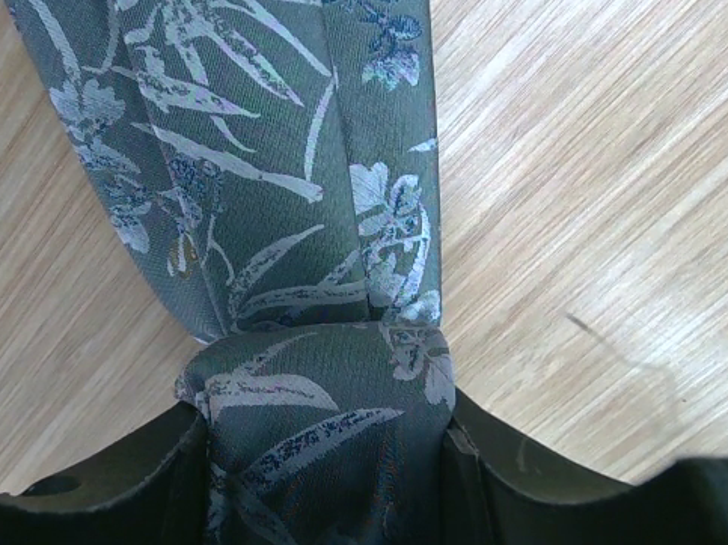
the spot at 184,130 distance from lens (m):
0.107
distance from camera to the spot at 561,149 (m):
0.132
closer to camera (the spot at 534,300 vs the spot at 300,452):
spot at 300,452
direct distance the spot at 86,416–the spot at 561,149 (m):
0.134
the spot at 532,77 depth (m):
0.123
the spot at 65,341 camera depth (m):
0.139
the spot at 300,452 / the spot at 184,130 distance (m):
0.061
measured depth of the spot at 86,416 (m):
0.151
